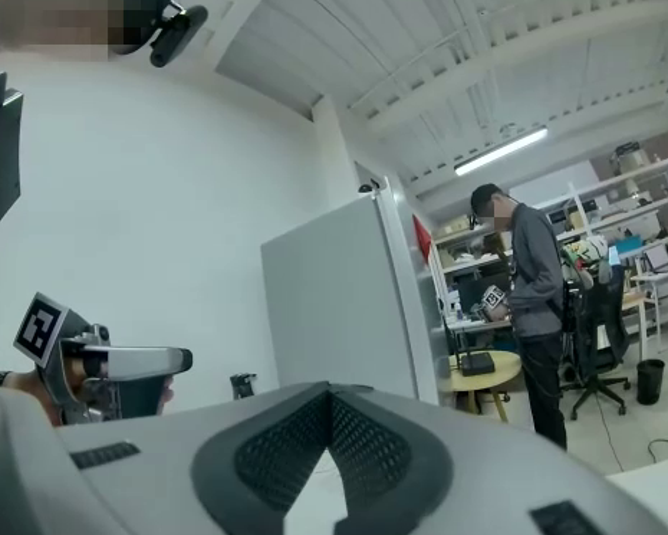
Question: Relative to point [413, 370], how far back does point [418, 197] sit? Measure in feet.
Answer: 9.9

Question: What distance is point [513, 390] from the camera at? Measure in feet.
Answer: 5.6

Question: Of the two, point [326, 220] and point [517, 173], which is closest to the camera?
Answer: point [326, 220]

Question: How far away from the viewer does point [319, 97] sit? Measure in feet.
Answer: 5.4

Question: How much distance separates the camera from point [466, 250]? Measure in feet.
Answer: 10.4

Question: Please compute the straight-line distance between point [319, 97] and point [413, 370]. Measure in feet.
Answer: 7.0

